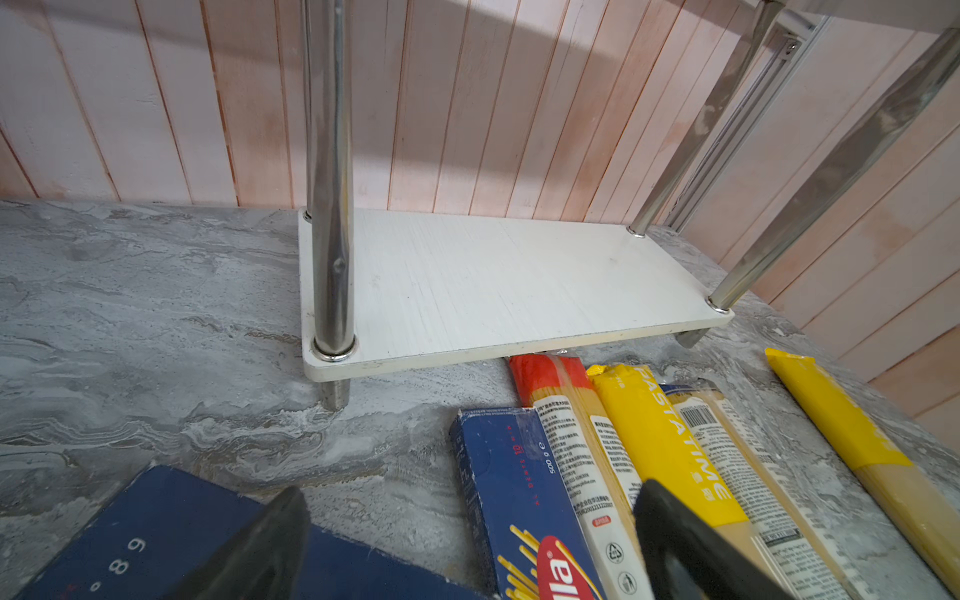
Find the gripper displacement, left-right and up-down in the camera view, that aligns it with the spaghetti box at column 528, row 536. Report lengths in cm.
That's 3.8 cm to the right and 12.3 cm down.
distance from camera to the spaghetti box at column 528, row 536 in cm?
Around 20.9 cm.
